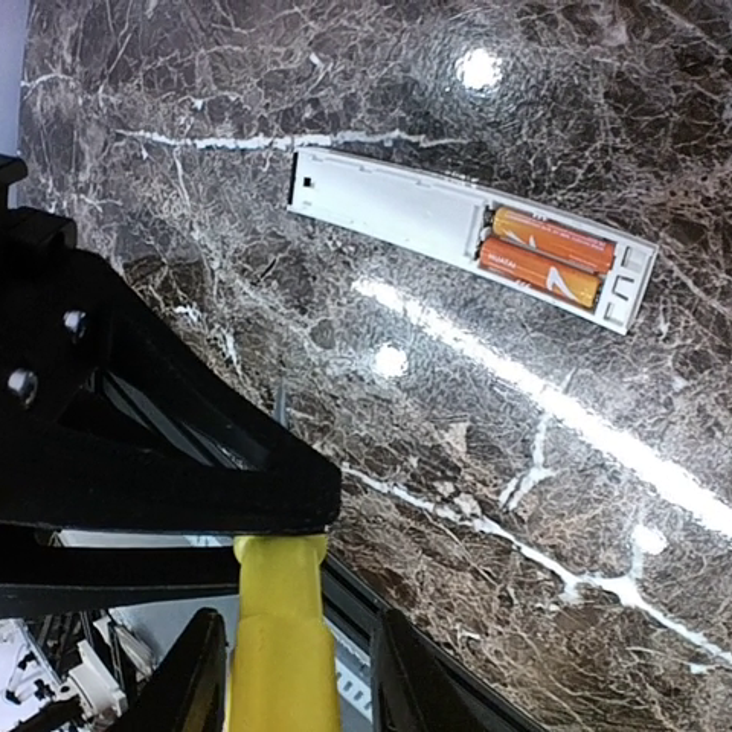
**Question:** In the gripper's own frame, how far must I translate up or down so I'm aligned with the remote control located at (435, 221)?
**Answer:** Up 57 millimeters

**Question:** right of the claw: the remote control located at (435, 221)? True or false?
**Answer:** True

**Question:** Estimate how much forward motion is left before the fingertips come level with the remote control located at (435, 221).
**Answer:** 122 millimeters

